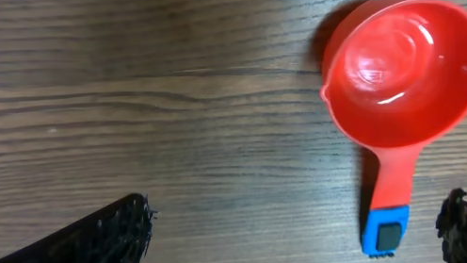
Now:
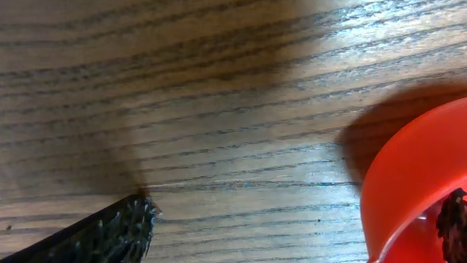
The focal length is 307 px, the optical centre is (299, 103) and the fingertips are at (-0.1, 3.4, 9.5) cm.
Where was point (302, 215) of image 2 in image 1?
[286, 97]
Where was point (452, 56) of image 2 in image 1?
out of view
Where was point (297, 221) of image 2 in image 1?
[284, 101]
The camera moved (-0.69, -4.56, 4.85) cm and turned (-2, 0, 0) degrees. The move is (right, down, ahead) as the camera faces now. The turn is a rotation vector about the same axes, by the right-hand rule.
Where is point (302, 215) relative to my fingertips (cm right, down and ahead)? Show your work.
Same point in image 1: (286, 97)
Lens distortion: small
Corrected for the turn = (286, 97) rotated by (2, 0, 0) degrees = (286, 86)
Disparity in y = 86 - 215 = -129 px
Pixels from centre = 86 - 103 = -17 px
Depth = (focal length × move down - pixels from centre × move ahead) / disparity = (307 × (-4.56) - (-17) × 4.85) / (-129) = (-1399.92 - (-82.45)) / (-129) = -1317.47 / (-129) = 10.2 cm
Right of the camera = (x - centre x) × depth / focal length = (302 - 299) × 10.2 / 307 = 0.1 cm
Down from the camera = (y - centre y) × depth / focal length = (215 - 103) × 10.2 / 307 = 3.7 cm
Offset = (right, down, depth) - fingertips = (0.1, 3.7, 10.2) - (-0.1, 3.4, 9.5) = (0.2, 0.3, 0.7) cm
Between the fingers? yes
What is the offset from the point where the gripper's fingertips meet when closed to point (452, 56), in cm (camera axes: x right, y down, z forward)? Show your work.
Same point in image 1: out of view, so can't triangulate
Estimated depth ≈ 8.2 cm
Right of the camera = (x - centre x) × depth / focal length = (452 - 299) × 8.2 / 307 = 4.1 cm
Down from the camera = (y - centre y) × depth / focal length = (56 - 103) × 8.2 / 307 = -1.3 cm
Offset = (right, down, depth) - fingertips = (4.1, -1.3, 8.2) - (-0.1, 3.4, 9.5) = (4.2, -4.7, -1.3) cm
Between the fingers? no
